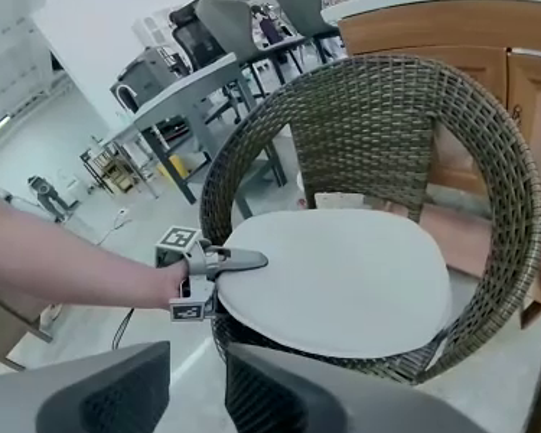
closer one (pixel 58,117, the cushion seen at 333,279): the cushion seen at 333,279
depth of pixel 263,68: 353.2 cm
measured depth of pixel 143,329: 85.6 cm
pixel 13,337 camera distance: 66.8 cm
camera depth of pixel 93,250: 23.4 cm
